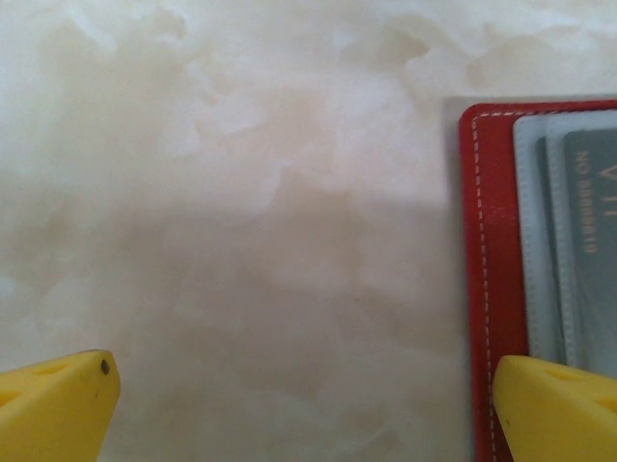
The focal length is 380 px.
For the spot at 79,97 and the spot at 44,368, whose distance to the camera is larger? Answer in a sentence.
The spot at 79,97 sits farther back.
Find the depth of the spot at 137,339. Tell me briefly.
Roughly 104 mm from the viewpoint.
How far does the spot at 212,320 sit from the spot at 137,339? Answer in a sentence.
The distance is about 22 mm.
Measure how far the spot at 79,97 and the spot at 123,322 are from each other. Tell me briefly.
Straight line: 66 mm.
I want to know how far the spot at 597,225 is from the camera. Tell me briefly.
Estimated at 91 mm.
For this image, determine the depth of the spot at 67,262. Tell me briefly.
106 mm, roughly.
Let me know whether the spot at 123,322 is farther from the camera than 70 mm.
yes
